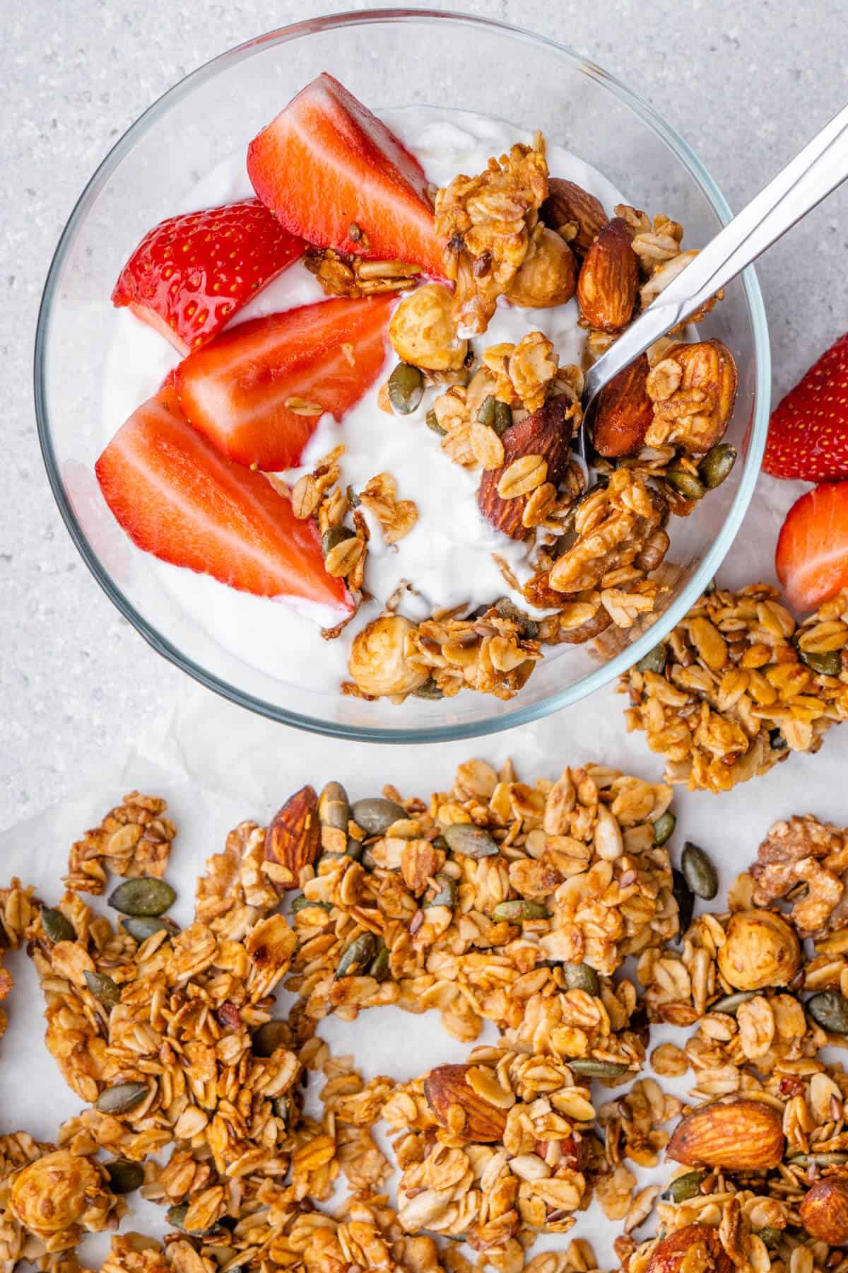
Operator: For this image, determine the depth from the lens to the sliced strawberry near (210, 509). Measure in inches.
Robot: 13.2 in
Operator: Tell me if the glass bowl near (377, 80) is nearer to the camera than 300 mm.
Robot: no
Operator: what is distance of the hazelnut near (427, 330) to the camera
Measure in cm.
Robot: 31.1 cm
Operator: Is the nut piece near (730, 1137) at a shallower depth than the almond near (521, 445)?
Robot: no
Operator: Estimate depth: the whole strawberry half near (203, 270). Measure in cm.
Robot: 32.7 cm
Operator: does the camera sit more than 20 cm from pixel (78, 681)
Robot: yes
